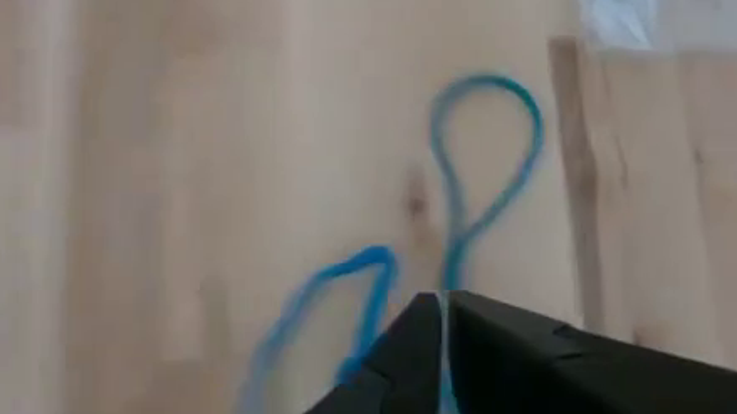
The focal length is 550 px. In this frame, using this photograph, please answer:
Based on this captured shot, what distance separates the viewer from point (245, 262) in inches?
7.11

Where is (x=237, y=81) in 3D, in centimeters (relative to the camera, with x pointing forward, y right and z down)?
(19.0, -4.5, -4.3)

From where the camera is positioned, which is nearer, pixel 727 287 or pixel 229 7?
pixel 727 287

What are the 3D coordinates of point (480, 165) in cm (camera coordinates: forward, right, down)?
(18.2, 3.8, -1.4)

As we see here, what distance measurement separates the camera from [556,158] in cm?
18.1

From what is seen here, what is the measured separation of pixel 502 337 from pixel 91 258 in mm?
152

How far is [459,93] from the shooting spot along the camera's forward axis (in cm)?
18.6

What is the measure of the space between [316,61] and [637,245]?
12.5 centimetres

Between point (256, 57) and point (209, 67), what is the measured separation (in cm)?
1.7

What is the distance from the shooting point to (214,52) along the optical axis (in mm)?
192

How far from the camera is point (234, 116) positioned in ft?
0.617

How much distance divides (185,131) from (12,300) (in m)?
0.079

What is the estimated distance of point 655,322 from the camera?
172 millimetres

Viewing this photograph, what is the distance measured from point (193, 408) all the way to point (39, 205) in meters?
0.086

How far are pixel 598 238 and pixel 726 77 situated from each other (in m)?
0.073

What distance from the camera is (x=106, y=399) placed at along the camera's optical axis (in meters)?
0.176

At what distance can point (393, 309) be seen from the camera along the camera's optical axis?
17.6 cm

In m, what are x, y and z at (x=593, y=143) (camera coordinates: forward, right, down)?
(0.182, 0.076, -0.022)

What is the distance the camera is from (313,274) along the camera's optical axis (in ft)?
0.587
